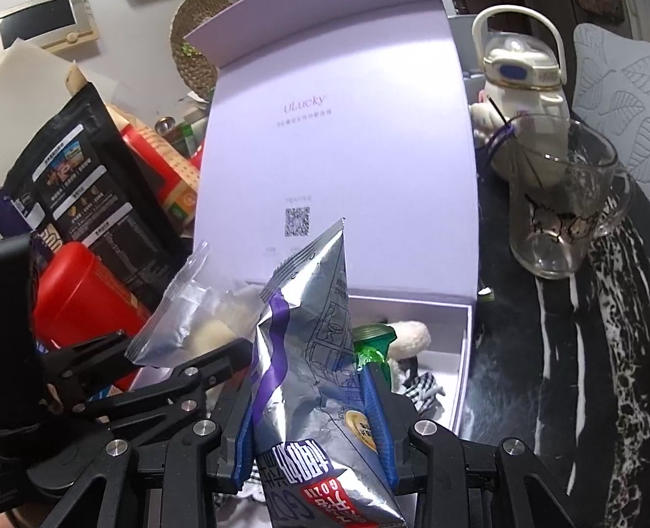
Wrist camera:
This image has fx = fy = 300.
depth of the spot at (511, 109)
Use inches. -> 8.3
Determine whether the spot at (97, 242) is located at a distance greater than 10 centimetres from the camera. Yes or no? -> Yes.
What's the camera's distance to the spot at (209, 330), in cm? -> 16.0
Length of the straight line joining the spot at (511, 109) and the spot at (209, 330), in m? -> 0.303
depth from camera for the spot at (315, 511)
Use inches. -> 2.4
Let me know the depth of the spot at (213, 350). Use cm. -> 15.2
